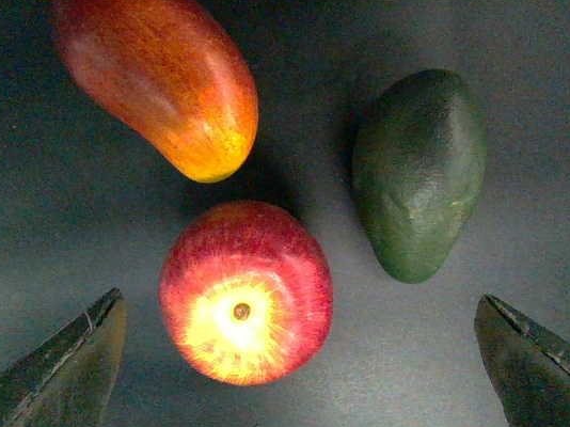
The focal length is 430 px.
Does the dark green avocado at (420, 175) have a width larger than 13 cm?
nope
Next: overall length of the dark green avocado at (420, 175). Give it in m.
Maybe 0.095 m.
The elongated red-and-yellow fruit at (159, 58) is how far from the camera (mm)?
It's about 171 mm away.
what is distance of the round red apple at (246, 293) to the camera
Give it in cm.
16.4 cm or so.
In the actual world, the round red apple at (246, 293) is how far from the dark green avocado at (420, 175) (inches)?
Around 3.3 in, point to point.
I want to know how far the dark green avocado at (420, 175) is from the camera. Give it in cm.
The camera is 17.1 cm from the dark green avocado at (420, 175).
